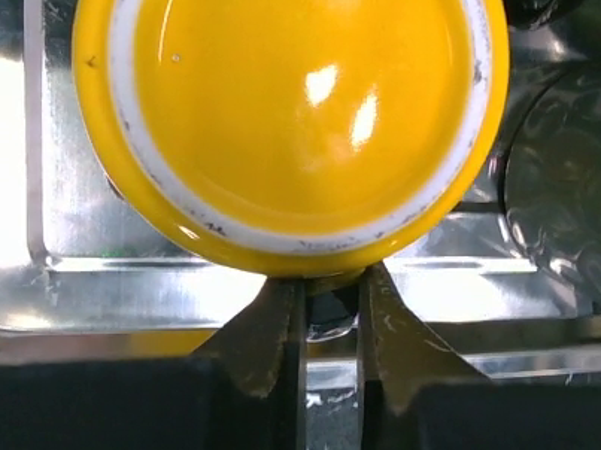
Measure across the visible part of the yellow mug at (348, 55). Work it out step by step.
Physical size ≈ 8.0 cm
Edges: (72, 55), (509, 55)
Size in the image = 509 - 72 = 437 px
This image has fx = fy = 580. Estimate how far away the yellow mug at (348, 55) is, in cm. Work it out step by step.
Depth = focal length · physical size / size in the image = 580 · 8.0 / 437 = 10.6 cm
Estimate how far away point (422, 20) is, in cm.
11.0
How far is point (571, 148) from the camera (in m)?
0.18
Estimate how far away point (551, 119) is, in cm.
19.8
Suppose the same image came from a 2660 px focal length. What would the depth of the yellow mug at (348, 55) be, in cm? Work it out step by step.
Depth = focal length · physical size / size in the image = 2660 · 8.0 / 437 = 48.7 cm
